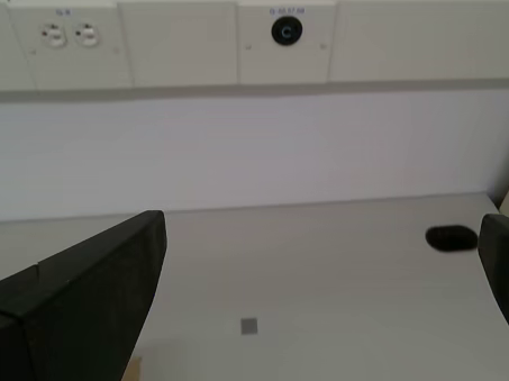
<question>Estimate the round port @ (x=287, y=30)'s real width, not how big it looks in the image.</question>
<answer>approximately 1.6 in</answer>
